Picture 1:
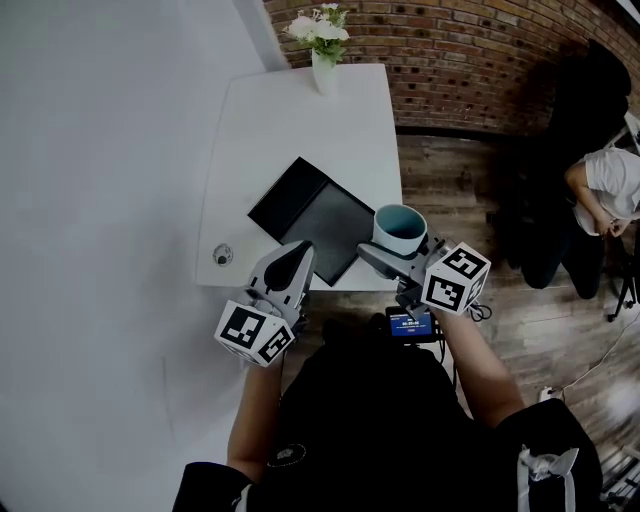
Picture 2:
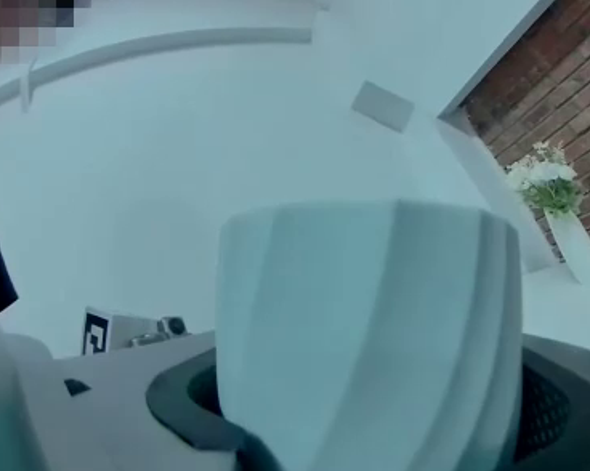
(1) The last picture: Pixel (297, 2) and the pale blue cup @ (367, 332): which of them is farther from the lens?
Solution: pixel (297, 2)
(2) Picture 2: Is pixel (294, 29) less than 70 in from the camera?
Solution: yes
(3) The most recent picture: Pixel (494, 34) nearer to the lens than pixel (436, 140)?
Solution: yes
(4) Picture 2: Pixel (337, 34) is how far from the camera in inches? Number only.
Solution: 30.7
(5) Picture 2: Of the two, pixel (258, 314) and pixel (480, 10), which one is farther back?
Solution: pixel (480, 10)
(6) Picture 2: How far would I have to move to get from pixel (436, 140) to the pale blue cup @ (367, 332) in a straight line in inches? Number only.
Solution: 33.7
